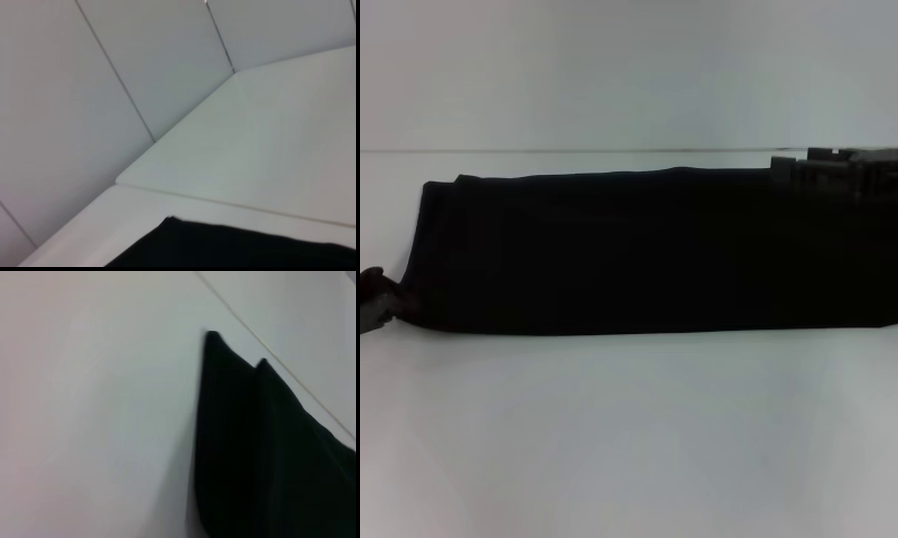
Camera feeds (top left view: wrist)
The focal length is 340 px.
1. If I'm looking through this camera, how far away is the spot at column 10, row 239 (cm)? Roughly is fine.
Approximately 78 centimetres.
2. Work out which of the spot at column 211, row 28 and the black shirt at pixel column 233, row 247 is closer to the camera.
The black shirt at pixel column 233, row 247.
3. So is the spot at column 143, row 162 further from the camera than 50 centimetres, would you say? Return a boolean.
True
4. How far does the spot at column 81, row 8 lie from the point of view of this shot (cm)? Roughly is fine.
Approximately 83 centimetres.
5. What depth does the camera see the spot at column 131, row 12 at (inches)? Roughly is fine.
Approximately 36 inches.
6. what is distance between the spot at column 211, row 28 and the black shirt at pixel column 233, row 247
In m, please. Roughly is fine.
Approximately 0.80 metres.
